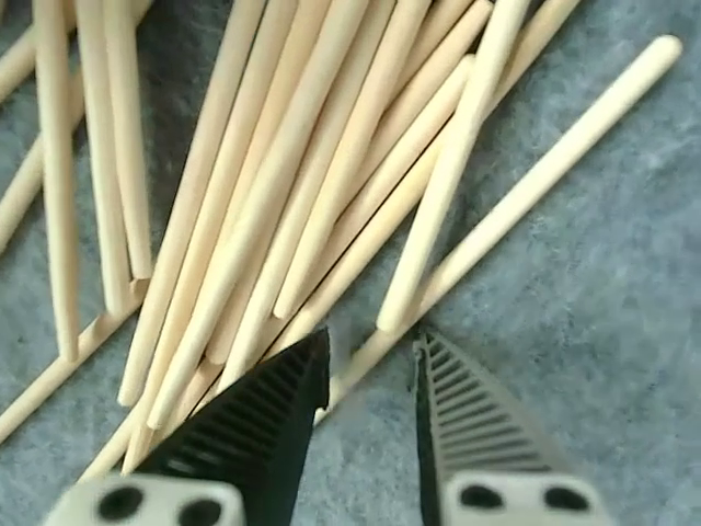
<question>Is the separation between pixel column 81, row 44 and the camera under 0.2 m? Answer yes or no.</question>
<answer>Yes</answer>
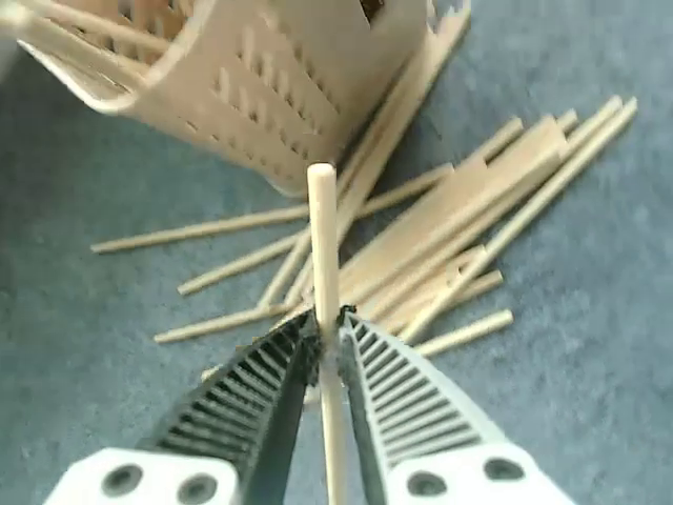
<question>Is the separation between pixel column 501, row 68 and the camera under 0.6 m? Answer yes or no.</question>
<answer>Yes</answer>
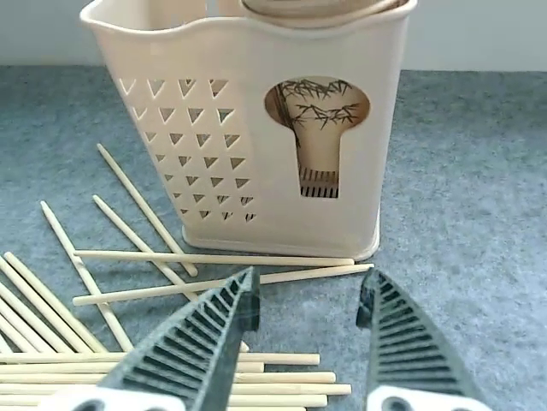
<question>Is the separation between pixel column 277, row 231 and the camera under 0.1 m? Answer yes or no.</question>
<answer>No</answer>
